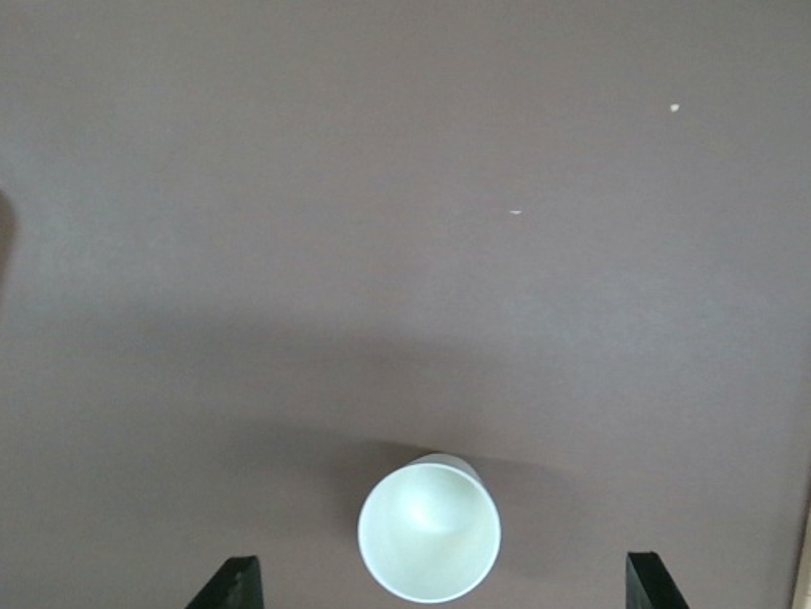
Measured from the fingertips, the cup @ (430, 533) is 10 inches away.
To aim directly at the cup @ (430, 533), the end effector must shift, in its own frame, down.
